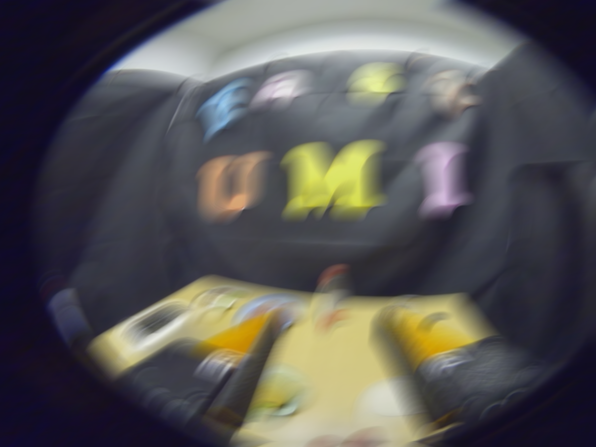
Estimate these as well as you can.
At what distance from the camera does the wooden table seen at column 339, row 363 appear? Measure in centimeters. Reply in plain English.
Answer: The camera sees the wooden table seen at column 339, row 363 at a depth of 36.7 centimetres.
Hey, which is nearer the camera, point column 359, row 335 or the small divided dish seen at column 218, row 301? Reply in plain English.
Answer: Of point column 359, row 335 and the small divided dish seen at column 218, row 301, the lower depth value goes to point column 359, row 335.
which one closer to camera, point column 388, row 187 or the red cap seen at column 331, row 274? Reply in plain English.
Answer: Of point column 388, row 187 and the red cap seen at column 331, row 274, the lower depth value goes to the red cap seen at column 331, row 274.
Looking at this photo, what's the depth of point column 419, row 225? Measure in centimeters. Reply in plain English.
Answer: The camera sees point column 419, row 225 at a depth of 70.6 centimetres.
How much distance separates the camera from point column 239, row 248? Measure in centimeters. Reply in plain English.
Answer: Point column 239, row 248 lies at roughly 94.8 centimetres from the camera.
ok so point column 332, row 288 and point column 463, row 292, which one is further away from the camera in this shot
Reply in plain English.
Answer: In this photo, of point column 332, row 288 and point column 463, row 292, the more distant one is point column 463, row 292.
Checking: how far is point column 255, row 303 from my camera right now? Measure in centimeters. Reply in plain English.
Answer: The camera is separated from point column 255, row 303 by 67.9 centimetres.
